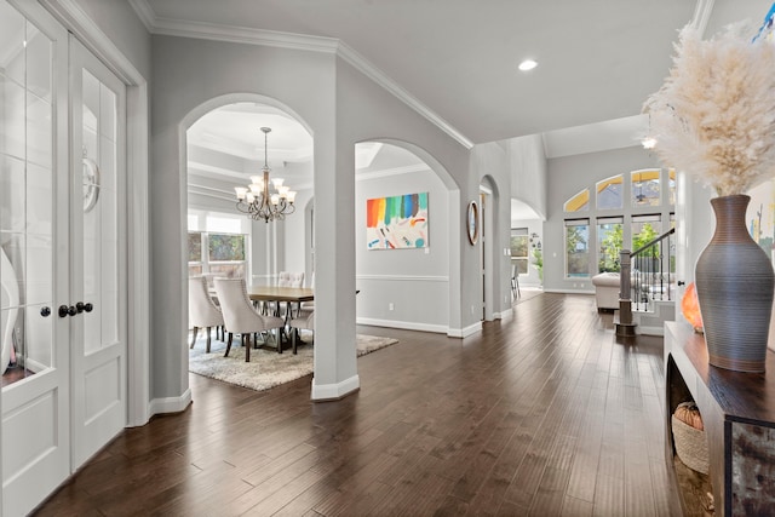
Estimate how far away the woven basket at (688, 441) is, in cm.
167.3
